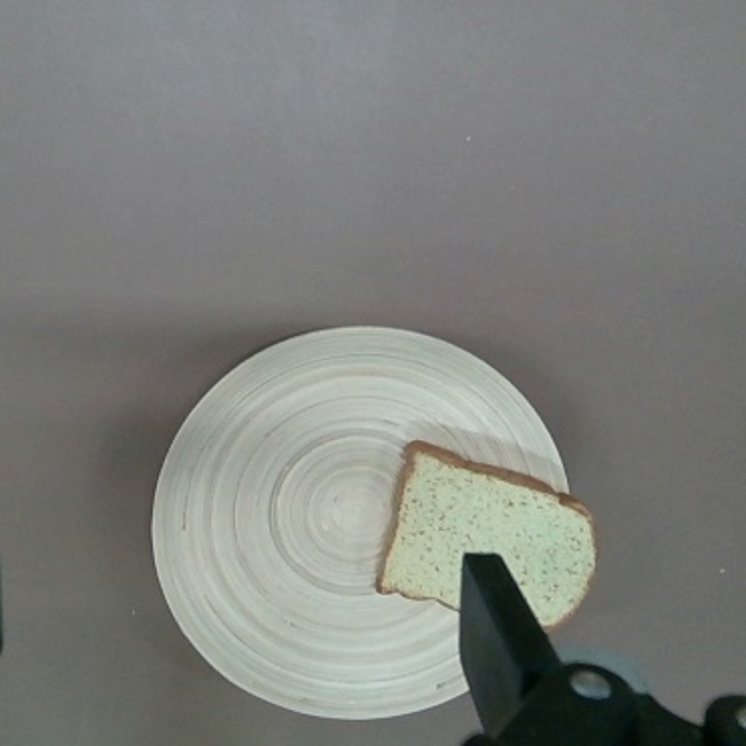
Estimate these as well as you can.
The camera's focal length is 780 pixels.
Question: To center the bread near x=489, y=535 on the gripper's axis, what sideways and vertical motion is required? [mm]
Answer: right 155 mm and down 158 mm

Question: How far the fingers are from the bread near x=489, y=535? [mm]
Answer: roughly 434 mm

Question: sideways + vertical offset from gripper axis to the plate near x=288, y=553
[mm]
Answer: right 13 mm and down 186 mm

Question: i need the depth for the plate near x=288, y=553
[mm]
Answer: roughly 586 mm

